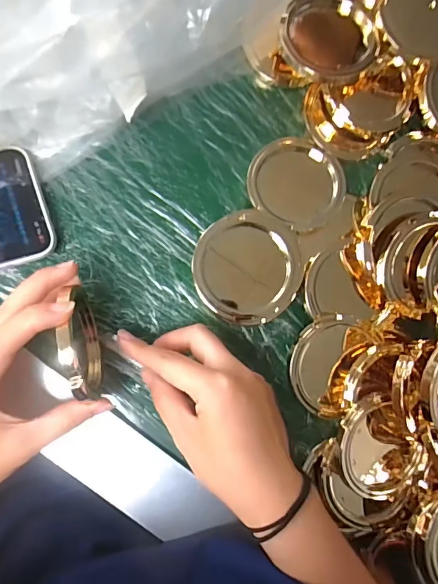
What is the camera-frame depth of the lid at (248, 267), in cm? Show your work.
Edge pixels: (248, 209), (248, 325)
Physical size across the line of sight ~ 8.0 cm
Apparent size = 325 - 209 = 116 px
Focal length ~ 420 px
Distance = focal length * physical size / apparent size = 420 * 8.0 / 116 = 29.0 cm
